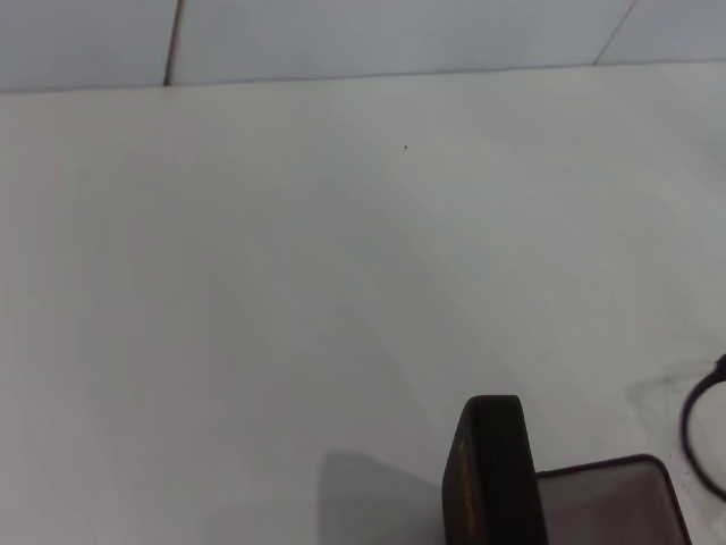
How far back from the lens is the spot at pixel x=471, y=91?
0.551 metres
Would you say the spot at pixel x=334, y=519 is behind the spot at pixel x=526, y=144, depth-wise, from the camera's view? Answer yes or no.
No
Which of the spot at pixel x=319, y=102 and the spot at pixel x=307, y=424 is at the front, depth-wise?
The spot at pixel x=307, y=424
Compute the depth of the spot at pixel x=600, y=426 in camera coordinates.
0.369 metres
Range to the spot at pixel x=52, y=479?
0.288 metres
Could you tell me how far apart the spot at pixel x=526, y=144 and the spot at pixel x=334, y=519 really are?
0.327 metres
